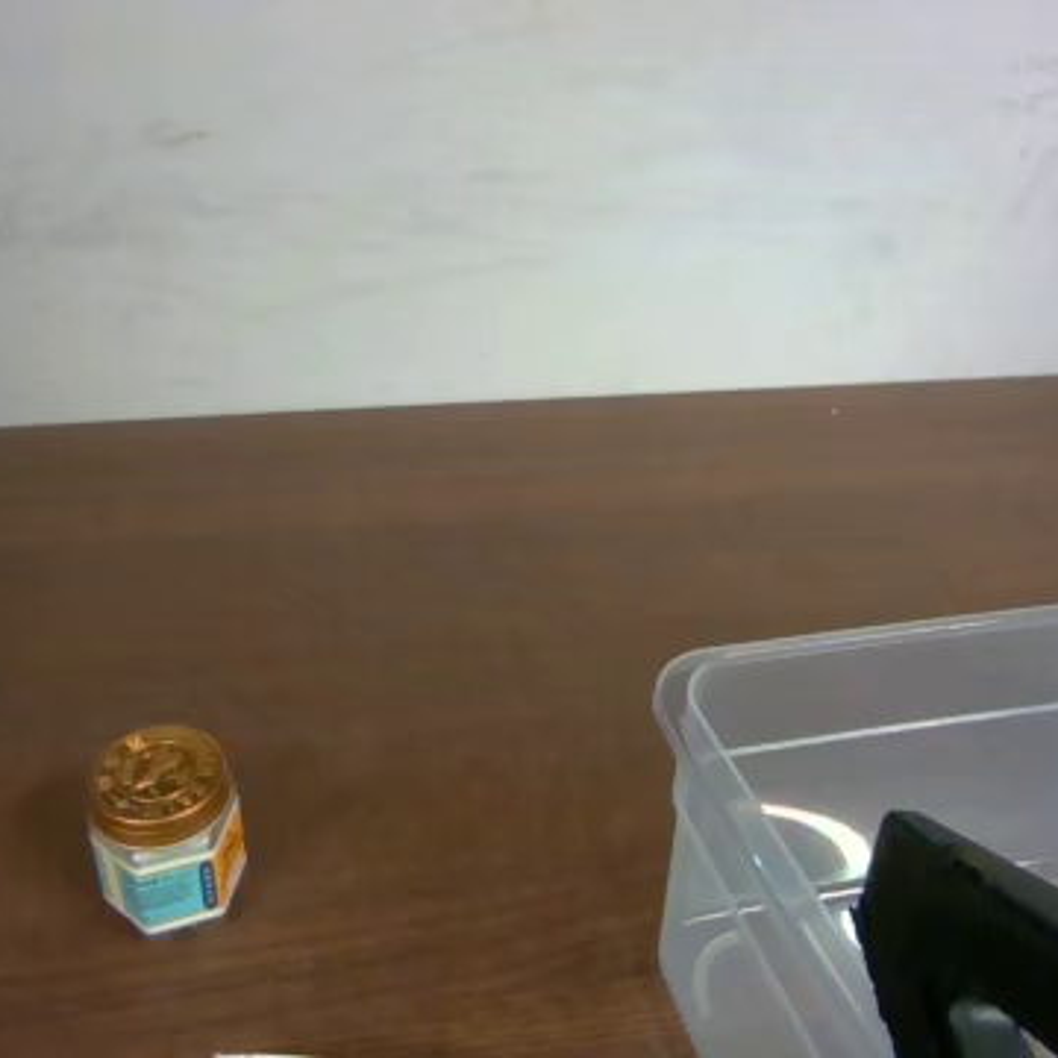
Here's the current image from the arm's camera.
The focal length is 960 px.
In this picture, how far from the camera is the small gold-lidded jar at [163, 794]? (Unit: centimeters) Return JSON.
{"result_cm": 26.7}
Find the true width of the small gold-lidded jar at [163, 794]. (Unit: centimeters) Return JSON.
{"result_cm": 4.2}
